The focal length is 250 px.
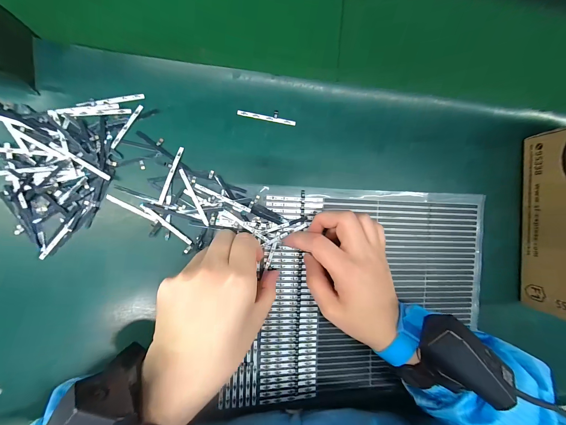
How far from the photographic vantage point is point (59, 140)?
22.6 cm

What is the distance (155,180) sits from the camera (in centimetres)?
24.2

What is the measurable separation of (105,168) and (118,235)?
6.4 cm

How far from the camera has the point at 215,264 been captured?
7.47 inches

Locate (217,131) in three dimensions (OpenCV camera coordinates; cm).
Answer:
(-6.6, -8.2, 24.9)

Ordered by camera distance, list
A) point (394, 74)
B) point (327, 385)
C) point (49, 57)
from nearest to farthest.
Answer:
point (49, 57), point (327, 385), point (394, 74)

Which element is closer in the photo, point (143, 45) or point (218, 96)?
point (218, 96)

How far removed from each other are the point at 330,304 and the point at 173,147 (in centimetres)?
21.2

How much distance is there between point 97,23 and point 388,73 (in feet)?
2.021

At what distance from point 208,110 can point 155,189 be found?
0.093 meters

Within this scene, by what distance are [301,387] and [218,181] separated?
231mm

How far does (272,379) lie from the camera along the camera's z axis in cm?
25.5

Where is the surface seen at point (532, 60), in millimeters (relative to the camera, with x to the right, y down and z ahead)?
(408, -248, 403)

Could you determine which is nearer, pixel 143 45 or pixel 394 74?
pixel 143 45

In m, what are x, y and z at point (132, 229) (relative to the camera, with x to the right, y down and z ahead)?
(-0.147, 0.017, 0.240)

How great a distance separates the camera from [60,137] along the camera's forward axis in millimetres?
226

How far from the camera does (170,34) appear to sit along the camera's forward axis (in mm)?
378

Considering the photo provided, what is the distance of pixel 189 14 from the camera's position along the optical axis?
1.256 feet

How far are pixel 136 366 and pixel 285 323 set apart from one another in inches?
5.44

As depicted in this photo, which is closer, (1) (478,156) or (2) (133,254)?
(2) (133,254)

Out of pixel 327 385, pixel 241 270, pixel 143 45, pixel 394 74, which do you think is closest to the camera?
pixel 241 270

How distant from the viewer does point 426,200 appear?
278 millimetres

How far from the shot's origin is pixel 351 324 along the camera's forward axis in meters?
0.228
